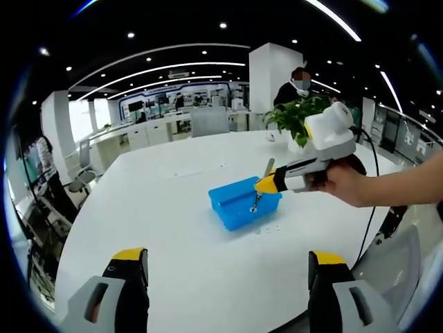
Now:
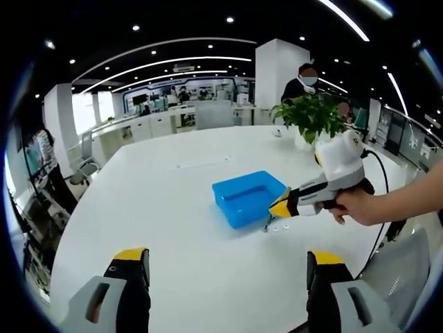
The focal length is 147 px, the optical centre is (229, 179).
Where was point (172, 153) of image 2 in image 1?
[169, 161]
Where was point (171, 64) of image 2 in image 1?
[166, 71]
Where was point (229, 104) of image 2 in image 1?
[224, 110]
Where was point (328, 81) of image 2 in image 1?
[321, 82]
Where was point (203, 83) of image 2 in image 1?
[198, 89]
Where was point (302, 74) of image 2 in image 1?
[295, 78]
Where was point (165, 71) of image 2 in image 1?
[160, 77]
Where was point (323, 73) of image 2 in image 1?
[316, 74]
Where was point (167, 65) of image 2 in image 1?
[162, 72]
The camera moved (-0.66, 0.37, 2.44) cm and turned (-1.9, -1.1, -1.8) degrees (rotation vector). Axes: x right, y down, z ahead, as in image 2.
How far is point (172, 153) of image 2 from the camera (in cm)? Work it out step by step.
In image 1: (169, 161)
Lens distortion: too large to triangulate
Estimated depth ≈ 67.6 cm
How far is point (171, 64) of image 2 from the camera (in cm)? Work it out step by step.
In image 1: (166, 71)
Lens distortion: too large to triangulate
Estimated depth ≈ 364.7 cm
